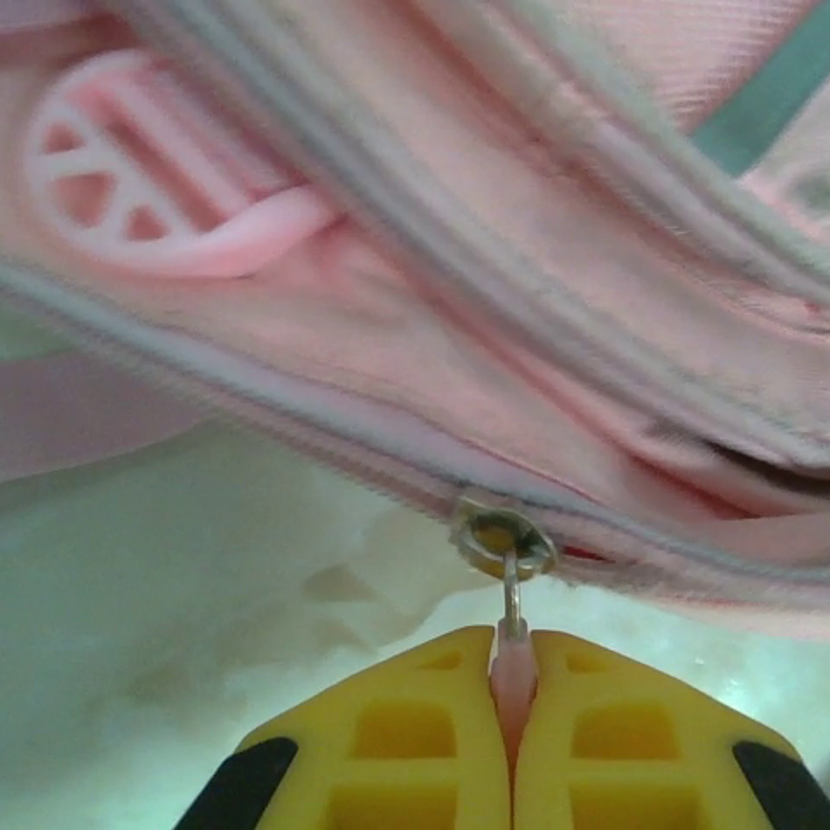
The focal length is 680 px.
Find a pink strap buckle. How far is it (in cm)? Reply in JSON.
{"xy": [144, 180], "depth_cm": 9.4}
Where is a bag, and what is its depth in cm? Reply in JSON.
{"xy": [694, 284], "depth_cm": 10.7}
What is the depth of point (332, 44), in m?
0.087
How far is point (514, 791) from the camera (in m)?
0.060
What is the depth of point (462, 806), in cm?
5.5
